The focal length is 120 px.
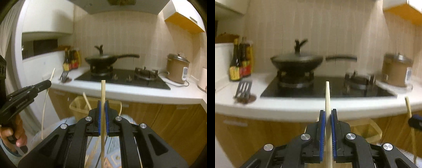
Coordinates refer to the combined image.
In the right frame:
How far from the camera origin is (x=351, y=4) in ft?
2.779

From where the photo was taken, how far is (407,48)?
102.7 cm

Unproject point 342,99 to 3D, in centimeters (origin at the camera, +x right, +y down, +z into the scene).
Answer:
(10.9, 6.8, 53.0)

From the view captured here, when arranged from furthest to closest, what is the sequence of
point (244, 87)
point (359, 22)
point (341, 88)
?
point (359, 22), point (341, 88), point (244, 87)

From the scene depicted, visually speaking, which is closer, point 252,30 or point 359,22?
point 252,30

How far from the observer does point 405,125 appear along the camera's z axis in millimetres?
583

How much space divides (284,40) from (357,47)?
0.626 metres

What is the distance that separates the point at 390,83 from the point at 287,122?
0.772 m

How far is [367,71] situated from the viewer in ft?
3.465

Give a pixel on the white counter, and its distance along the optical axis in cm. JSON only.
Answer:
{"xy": [309, 106], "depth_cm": 45.2}

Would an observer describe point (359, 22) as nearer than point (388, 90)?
No

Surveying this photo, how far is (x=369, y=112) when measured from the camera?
46.9cm

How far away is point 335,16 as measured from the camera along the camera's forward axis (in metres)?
0.874

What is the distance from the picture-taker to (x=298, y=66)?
1.924 feet

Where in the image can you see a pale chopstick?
(328, 95)

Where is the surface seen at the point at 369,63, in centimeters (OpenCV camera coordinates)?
(47.1, -19.4, 103.5)

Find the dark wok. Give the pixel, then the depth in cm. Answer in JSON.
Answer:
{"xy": [298, 61], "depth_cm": 56.0}

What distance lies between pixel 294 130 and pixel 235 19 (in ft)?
3.369

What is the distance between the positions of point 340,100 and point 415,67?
1175 mm

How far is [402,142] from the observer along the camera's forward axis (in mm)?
644

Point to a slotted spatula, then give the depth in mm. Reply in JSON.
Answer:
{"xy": [243, 89], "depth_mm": 418}
